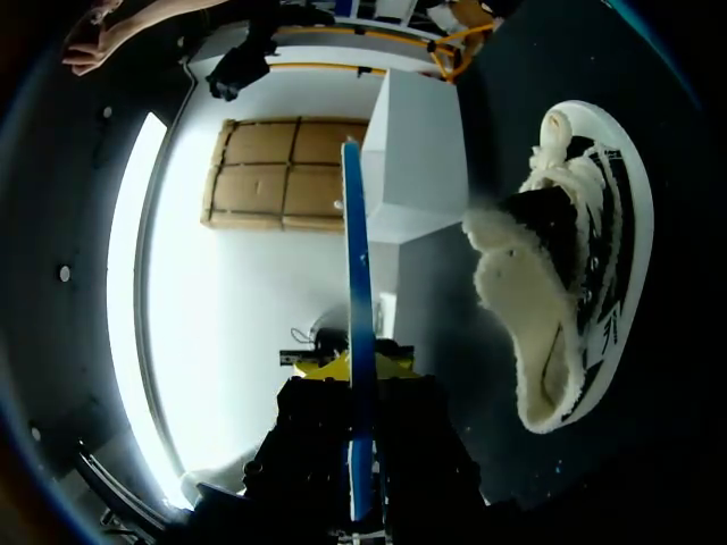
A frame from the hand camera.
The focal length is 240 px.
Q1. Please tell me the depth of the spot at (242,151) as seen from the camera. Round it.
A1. 1.36 metres from the camera.

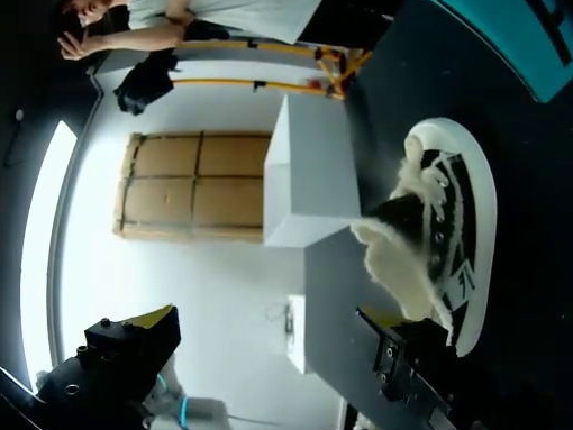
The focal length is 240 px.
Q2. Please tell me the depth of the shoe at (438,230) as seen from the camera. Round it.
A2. 0.16 metres from the camera.

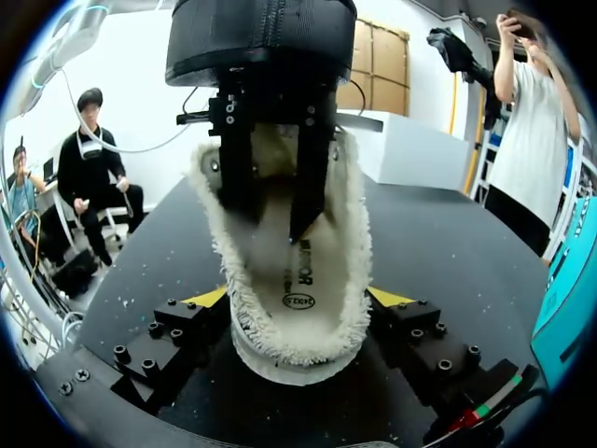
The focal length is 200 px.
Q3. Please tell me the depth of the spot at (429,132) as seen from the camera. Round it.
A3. 0.32 metres from the camera.

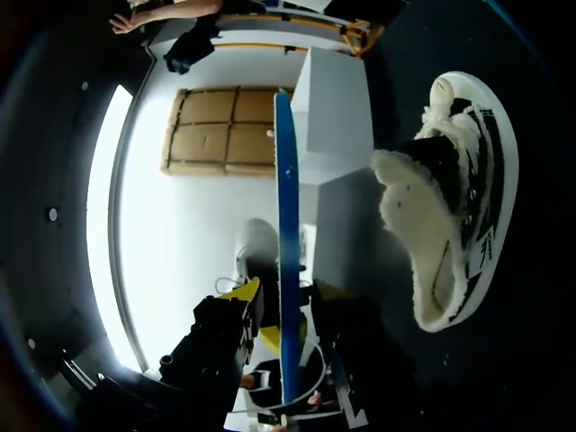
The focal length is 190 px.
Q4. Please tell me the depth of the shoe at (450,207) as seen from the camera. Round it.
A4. 0.08 metres from the camera.

